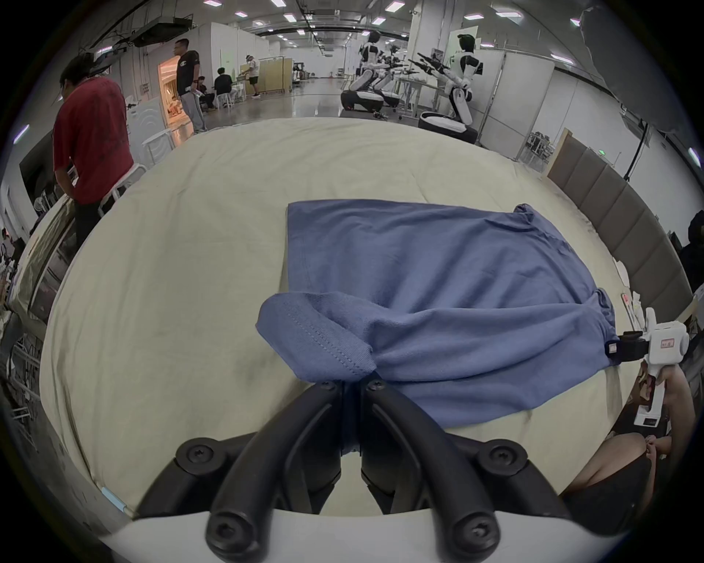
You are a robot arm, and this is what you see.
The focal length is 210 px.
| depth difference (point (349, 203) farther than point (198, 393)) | 161 millimeters |
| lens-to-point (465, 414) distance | 138 millimeters |
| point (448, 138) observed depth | 712 millimeters |
